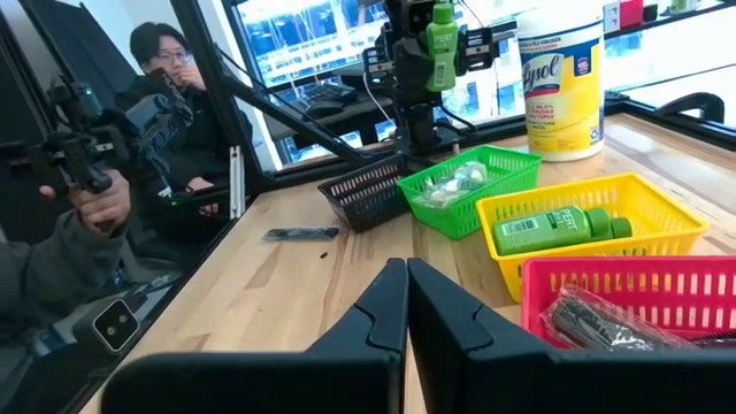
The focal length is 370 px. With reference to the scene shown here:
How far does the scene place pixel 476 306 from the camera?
74 mm

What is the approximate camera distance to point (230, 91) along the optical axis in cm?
71.3

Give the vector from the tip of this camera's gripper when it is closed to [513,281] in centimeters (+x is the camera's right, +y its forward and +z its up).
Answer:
(10.5, 20.5, -4.3)

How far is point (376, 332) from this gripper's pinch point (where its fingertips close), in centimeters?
4.7

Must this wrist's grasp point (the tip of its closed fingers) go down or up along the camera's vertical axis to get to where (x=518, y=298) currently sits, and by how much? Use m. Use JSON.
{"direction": "down", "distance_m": 0.060}

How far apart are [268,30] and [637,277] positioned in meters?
3.545

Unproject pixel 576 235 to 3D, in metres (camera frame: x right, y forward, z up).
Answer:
(0.176, 0.327, -0.024)

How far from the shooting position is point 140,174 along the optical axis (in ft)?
2.686

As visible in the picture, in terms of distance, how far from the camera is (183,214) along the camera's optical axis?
85.7 cm

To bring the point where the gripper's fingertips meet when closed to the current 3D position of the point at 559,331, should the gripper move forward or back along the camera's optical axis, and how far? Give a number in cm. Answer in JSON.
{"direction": "forward", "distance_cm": 14.6}

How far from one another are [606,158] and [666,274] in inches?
13.47

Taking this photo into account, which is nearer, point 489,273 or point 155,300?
point 489,273

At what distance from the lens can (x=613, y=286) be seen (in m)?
0.262

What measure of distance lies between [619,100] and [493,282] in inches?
21.43

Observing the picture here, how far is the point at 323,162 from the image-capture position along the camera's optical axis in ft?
2.618

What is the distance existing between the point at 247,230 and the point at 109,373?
297 mm

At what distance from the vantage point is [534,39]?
0.507m

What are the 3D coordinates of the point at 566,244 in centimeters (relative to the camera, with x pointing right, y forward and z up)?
(16.8, 32.9, -3.2)

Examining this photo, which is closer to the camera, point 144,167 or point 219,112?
point 219,112

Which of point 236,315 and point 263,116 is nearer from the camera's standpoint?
point 236,315

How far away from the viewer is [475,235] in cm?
44.1

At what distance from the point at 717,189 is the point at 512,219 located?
249 millimetres

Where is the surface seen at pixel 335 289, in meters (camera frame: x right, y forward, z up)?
(-0.045, 0.419, -0.091)

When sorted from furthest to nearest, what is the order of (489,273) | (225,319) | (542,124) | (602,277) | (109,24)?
(109,24) → (542,124) → (225,319) → (489,273) → (602,277)

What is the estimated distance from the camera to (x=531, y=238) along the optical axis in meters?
0.334

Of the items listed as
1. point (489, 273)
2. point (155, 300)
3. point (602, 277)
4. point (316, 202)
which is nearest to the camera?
point (602, 277)

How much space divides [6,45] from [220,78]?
2.377 metres
